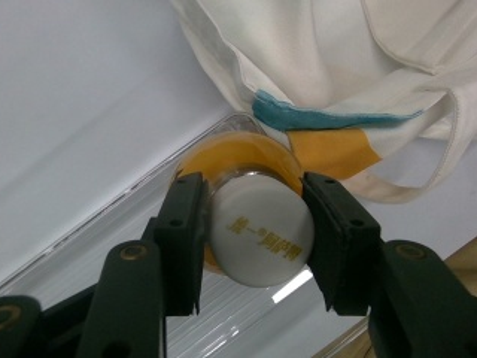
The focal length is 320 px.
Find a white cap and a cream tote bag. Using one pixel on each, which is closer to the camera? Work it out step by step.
White cap: pixel (263, 225), depth ≈ 9.0 cm
Cream tote bag: pixel (359, 76), depth ≈ 25.7 cm
Compare the depths: 9.0 < 25.7
Closer: white cap
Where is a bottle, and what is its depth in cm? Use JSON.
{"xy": [258, 245], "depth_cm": 9.0}
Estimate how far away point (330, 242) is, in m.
0.082
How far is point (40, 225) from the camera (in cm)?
24.9
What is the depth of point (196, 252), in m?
0.078
